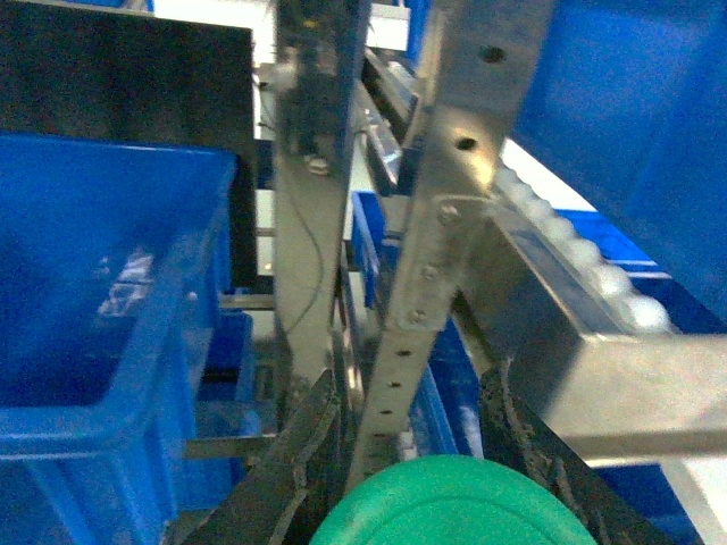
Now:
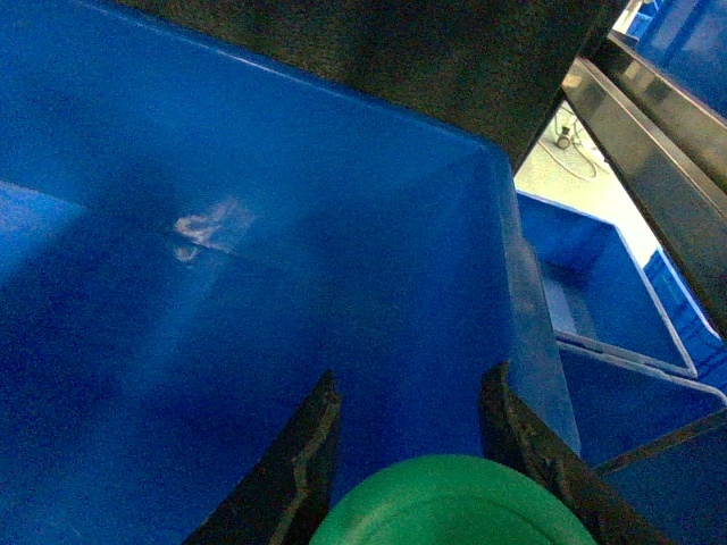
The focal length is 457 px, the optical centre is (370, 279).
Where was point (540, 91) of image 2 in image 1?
[234, 106]
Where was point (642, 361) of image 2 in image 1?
hidden
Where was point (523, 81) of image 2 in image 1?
[219, 103]
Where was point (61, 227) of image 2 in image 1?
out of view
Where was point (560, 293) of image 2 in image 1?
hidden
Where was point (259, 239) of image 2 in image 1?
[91, 261]
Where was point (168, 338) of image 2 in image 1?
[27, 342]
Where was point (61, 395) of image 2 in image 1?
out of view
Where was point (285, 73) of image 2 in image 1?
[58, 137]
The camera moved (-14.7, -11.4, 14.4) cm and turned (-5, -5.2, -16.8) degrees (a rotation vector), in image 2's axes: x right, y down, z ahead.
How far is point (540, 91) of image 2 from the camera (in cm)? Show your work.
Same point in image 1: (234, 106)
Lens distortion: small
Without the rotation = (234, 106) rotated by (5, 5.2, 16.8) degrees = (335, 36)
Parallax in x = 335 − 540 = -205 px
Pixels from centre = 335 − 370 = -35 px
Depth = (focal length × move right − pixels from centre × move ahead) / parallax = (457 × (-14.7) − (-35) × 14.4) / (-205) = (-6717.9 − (-504)) / (-205) = -6213.9 / (-205) = 30.3 cm
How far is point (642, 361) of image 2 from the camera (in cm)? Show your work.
Same point in image 1: hidden, so can't triangulate
Depth by eye ≈ 71.6 cm
